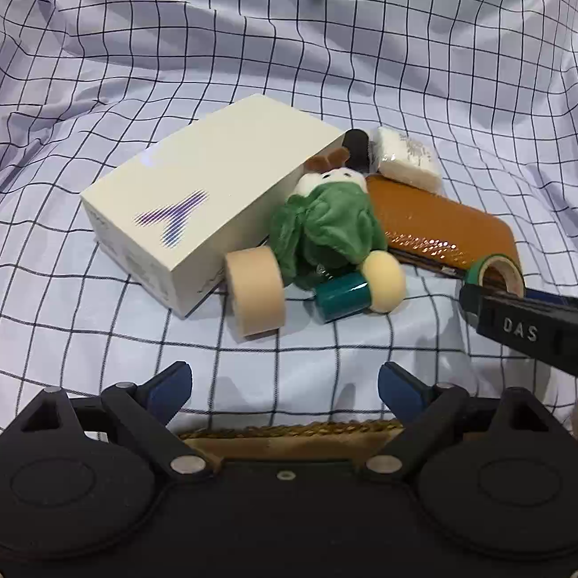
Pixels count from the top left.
Is there more horizontal room between the checked cloth at (62, 132) and the left edge of the photo than between it and the right edge?
a. no b. yes
Answer: a
Suppose the cream wooden egg at (385, 282) and the beige tape roll swapped spots. In the image, which side of the beige tape roll would the cream wooden egg at (385, 282) then be on: right or left?
a. right b. left
Answer: b
If the beige tape roll were nudged slightly to the left from the camera's view, would the beige tape roll and the cream wooden egg at (385, 282) end up further apart or closer together?
a. closer together b. further apart
Answer: b
